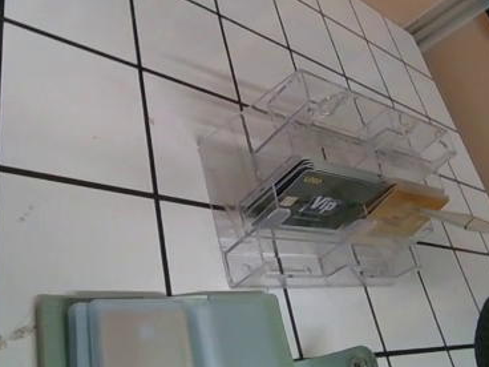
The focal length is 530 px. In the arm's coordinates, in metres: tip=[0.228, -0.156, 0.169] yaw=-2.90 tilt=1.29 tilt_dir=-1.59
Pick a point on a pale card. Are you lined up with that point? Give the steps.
Pale card: at (133, 337)
Going straight down, the gripper lands: below the image
Gap right in the image ≈ 0.075 m
Gap up in the image ≈ 0.055 m
Image right, in the arm's axes = (cos(yaw), sin(yaw)) = (cos(-2.90), sin(-2.90)) = (-0.971, -0.239)
Image up, in the arm's axes = (-sin(yaw), cos(yaw)) = (0.239, -0.971)
Move = gap right × image right + gap up × image up = 0.075 × (-0.971, -0.239) + 0.055 × (0.239, -0.971) = (-0.060, -0.071) m
Goal = tip + move = (0.228, -0.156) + (-0.060, -0.071) = (0.168, -0.227) m
Distance to move = √((-0.060)² + (-0.071)²) = 0.093 m
Lined up (within 0.02 m)? 0.093 ≥ 0.02, so no
